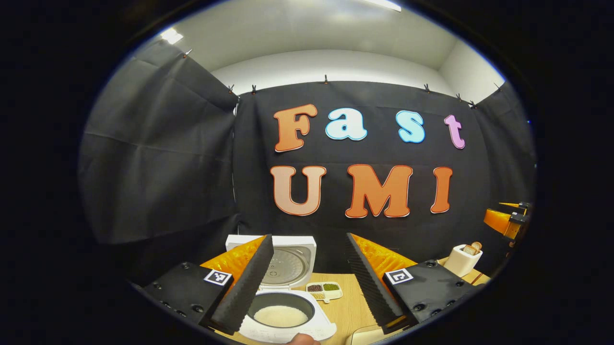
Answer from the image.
Question: How far is the spot at (304, 173) away from the spot at (366, 116)? Report lengths in millimeters.
Answer: 544 mm

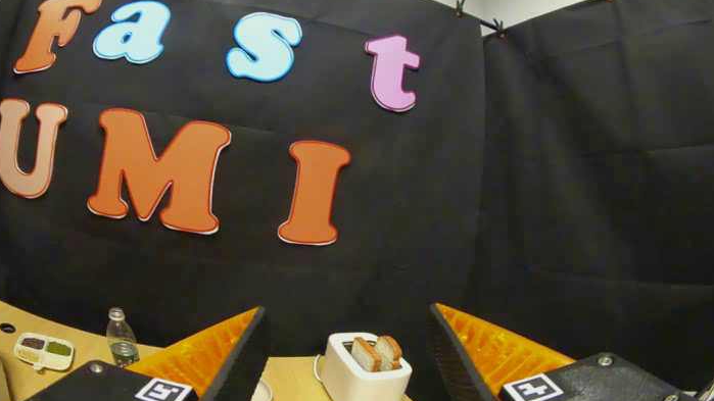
Question: How far is the white toaster near (363, 380) away from the spot at (358, 10)? Report lengths in millimeters.
Answer: 1127 mm

